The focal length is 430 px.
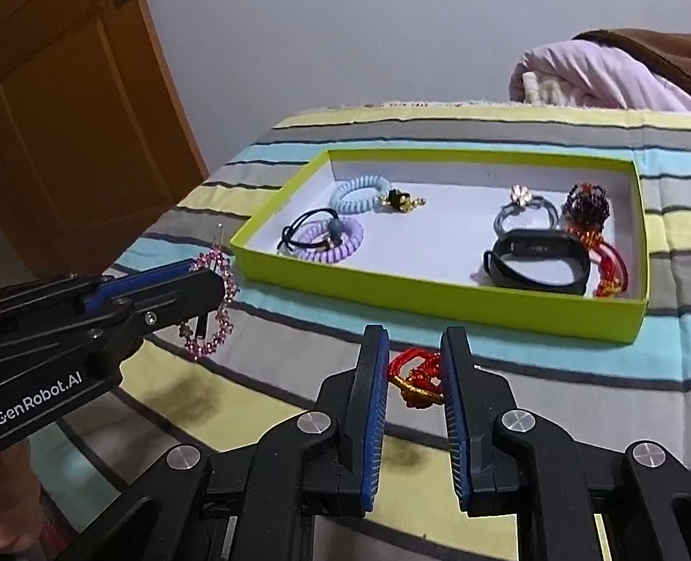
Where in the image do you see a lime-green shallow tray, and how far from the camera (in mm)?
[413, 298], 248 mm

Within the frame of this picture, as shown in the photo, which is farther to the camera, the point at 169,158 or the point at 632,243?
the point at 169,158

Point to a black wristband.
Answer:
[542,270]

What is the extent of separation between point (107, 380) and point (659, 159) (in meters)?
0.419

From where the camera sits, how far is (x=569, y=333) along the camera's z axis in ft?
0.686

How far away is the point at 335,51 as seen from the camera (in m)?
1.231

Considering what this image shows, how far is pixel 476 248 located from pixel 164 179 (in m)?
1.102

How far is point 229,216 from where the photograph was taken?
0.417 metres

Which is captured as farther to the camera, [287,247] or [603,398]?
[287,247]

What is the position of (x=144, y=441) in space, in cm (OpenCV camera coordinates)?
(-13.0, 10.4, 23.7)

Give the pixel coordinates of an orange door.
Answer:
(38,30)

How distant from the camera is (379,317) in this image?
26.6 centimetres

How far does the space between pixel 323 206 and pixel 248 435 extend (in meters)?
0.222

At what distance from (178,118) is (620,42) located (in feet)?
3.394

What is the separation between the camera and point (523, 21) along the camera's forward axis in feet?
3.721

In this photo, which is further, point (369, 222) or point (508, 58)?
point (508, 58)

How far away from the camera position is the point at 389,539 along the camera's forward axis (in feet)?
0.540

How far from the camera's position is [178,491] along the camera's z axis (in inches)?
2.47

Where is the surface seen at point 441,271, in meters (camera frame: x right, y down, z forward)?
(0.063, -0.005, 0.278)

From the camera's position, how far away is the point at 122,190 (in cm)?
119.7
